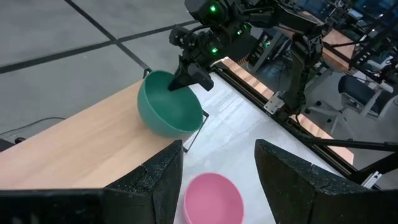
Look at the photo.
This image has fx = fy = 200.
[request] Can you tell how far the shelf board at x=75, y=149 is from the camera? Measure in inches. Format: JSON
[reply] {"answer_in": 13.5}
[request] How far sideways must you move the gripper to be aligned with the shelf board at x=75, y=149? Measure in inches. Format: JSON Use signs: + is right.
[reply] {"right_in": -8.9}
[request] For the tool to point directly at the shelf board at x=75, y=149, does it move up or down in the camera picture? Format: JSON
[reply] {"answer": "down"}
